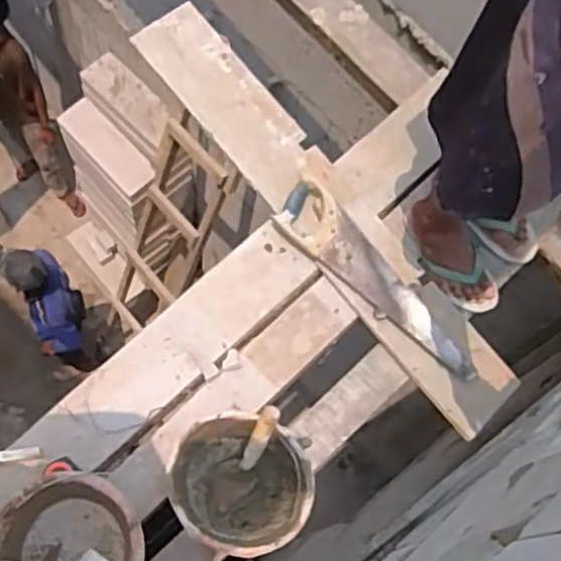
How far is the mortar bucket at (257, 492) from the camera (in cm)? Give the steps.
Edges: (241, 412), (241, 558)
Physical span ≈ 27.1 cm
Span in the image = 558 − 412 = 146 px
Focal length ≈ 710 px
Depth = focal length × physical span / span in the image = 710 × 27.1 / 146 = 131.8 cm
